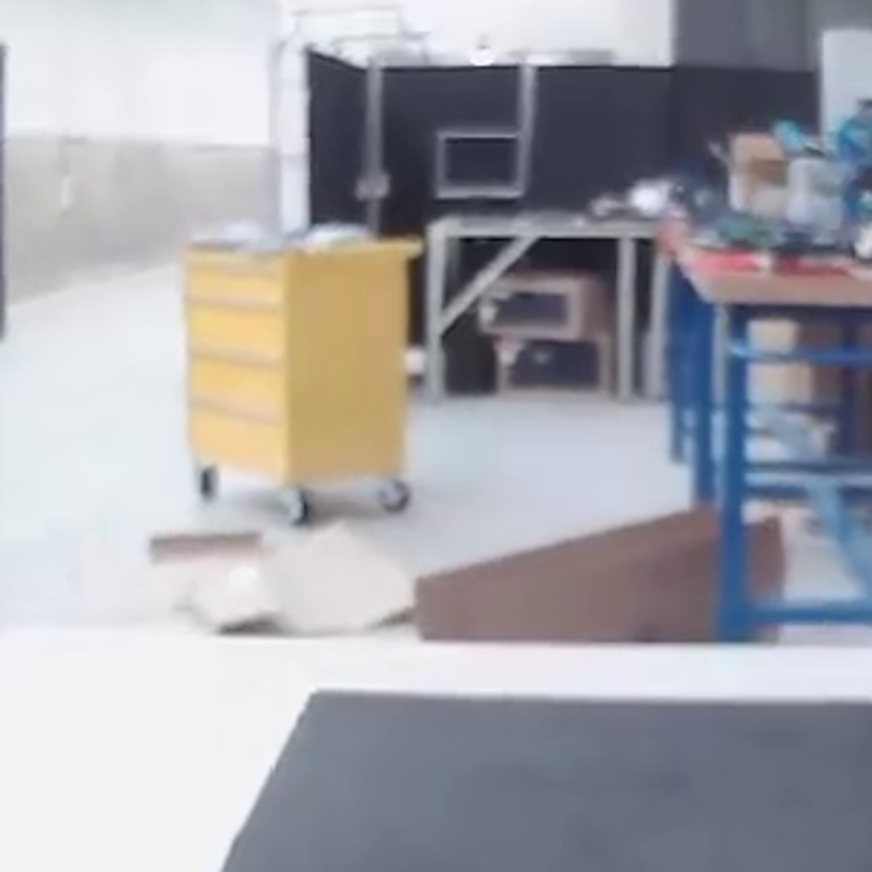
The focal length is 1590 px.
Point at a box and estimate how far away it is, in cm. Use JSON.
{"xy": [532, 302], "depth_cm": 876.2}
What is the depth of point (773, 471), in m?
5.239
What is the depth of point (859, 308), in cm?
330.2
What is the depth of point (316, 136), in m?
8.589
